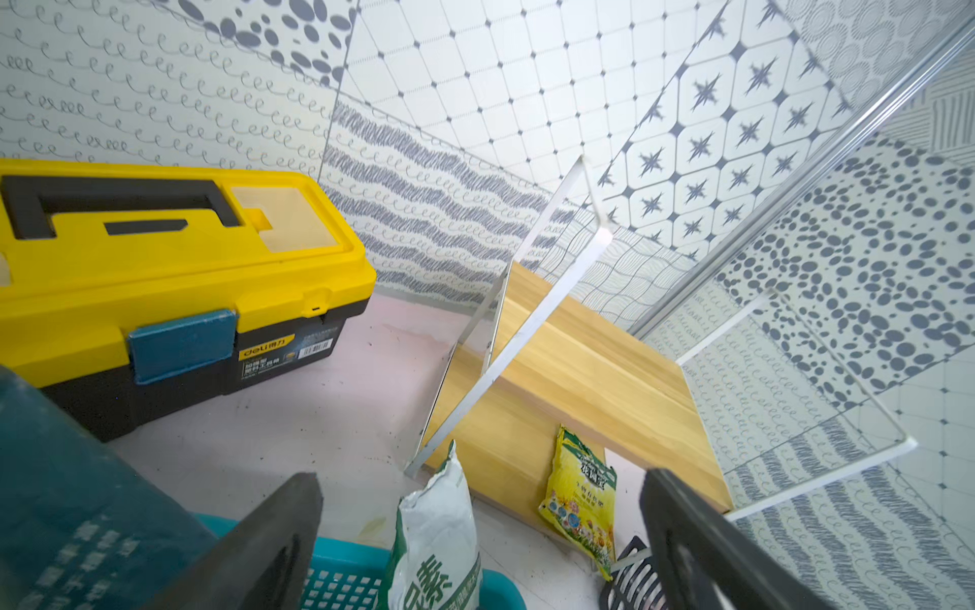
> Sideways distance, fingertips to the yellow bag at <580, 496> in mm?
right: 131
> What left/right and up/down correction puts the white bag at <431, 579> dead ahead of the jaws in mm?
left: 32, then down: 166
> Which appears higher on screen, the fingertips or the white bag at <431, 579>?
the fingertips
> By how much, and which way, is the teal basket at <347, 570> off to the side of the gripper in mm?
left: 100
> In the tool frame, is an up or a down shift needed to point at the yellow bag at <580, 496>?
down
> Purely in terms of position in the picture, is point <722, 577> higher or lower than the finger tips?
lower
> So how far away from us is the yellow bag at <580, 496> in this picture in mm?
451
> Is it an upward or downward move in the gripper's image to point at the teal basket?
down
